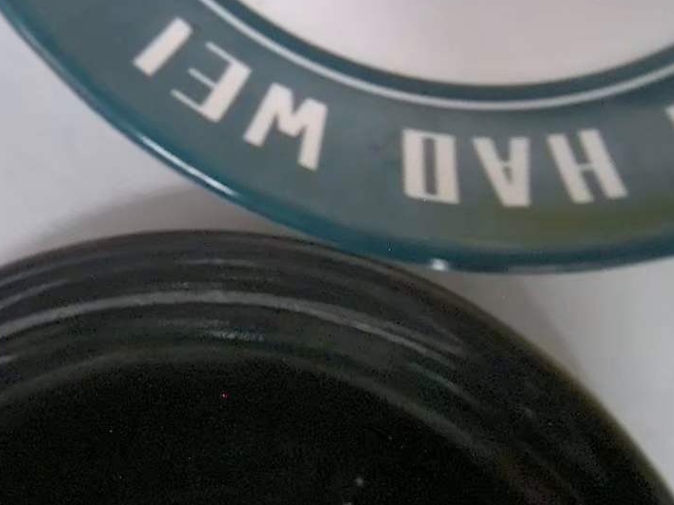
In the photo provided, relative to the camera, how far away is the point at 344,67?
0.095 meters

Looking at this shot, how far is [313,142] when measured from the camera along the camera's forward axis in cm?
8.9

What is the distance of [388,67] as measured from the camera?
0.096 meters

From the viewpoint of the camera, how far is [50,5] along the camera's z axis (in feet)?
0.257

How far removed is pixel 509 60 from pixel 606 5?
17mm

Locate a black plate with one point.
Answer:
(212, 478)

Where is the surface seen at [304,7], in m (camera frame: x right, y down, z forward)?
(-0.005, -0.033, 0.094)

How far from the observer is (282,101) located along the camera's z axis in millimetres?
90

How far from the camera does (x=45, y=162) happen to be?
0.092m

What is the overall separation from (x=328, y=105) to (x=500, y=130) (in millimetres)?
25

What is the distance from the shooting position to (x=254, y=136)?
0.284ft

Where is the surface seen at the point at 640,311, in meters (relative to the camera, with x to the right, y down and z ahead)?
(0.046, 0.008, 0.110)

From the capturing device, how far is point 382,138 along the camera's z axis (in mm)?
93
